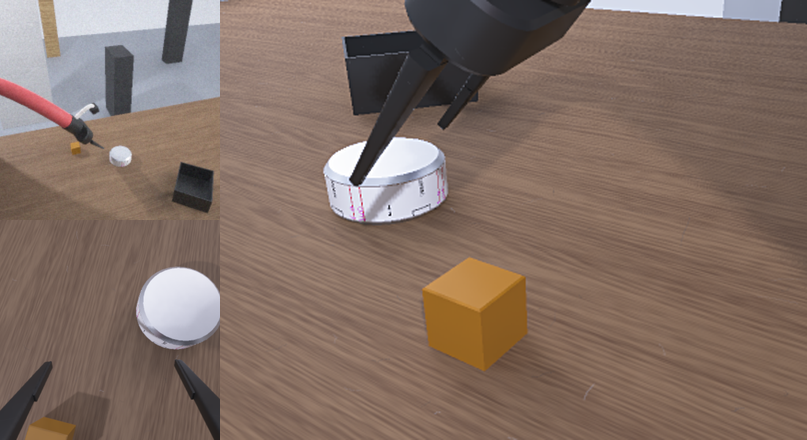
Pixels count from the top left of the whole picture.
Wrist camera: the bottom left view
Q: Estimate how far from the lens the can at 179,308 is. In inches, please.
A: 7.3 inches
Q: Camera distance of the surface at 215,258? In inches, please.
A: 9.3 inches
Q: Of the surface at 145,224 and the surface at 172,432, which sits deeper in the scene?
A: the surface at 145,224
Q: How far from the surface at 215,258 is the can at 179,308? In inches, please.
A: 4.2 inches
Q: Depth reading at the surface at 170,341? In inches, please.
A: 7.1 inches
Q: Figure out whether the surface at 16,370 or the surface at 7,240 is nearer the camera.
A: the surface at 16,370
